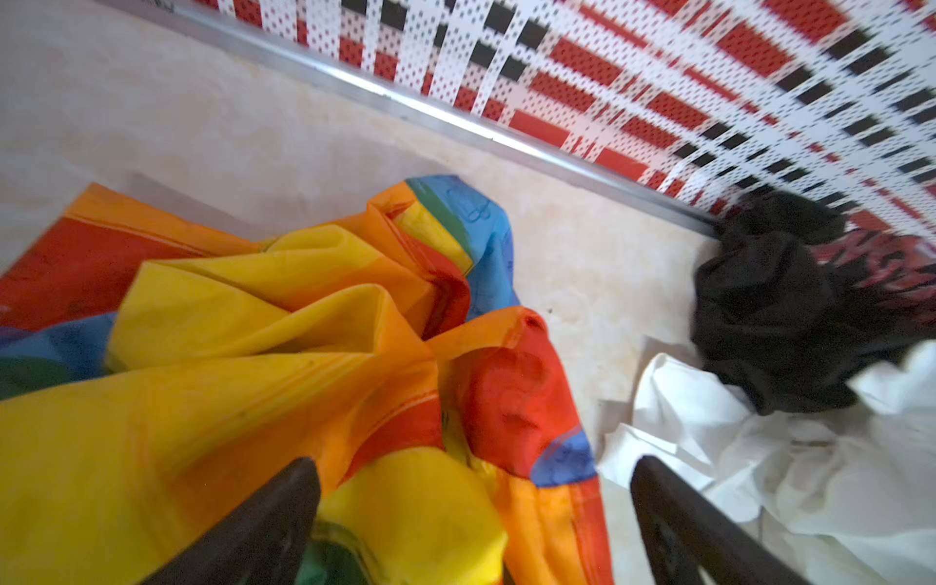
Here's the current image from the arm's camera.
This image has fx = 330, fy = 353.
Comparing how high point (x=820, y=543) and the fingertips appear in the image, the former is lower.
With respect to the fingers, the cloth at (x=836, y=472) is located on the right.
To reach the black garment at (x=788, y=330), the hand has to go right.
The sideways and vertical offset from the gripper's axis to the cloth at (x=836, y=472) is 26.6 cm right and 13.0 cm down.
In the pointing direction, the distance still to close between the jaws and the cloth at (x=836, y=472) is 9.1 cm.
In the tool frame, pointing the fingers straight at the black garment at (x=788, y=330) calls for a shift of 28.9 cm right and 7.7 cm down.
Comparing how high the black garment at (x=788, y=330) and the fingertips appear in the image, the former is higher.
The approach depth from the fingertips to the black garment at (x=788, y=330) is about 18.4 cm.
